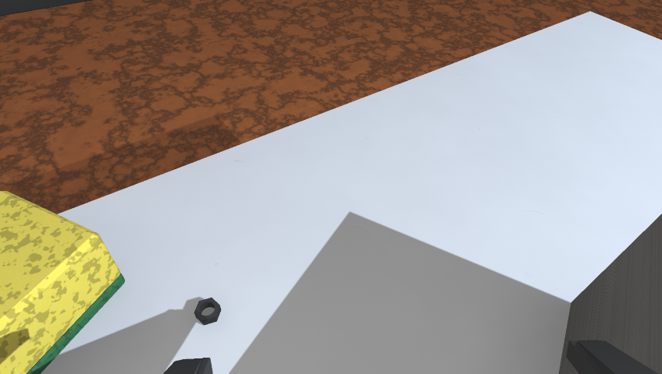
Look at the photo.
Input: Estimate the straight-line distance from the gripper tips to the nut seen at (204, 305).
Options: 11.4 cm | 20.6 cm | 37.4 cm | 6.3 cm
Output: 11.4 cm
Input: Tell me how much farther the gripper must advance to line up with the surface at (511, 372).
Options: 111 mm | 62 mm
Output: 62 mm
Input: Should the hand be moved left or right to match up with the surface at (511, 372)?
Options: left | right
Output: right
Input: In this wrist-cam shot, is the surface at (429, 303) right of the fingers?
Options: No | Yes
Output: Yes
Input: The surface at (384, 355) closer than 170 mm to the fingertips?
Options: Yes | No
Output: Yes
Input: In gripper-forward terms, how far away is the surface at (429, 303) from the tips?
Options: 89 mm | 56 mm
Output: 89 mm
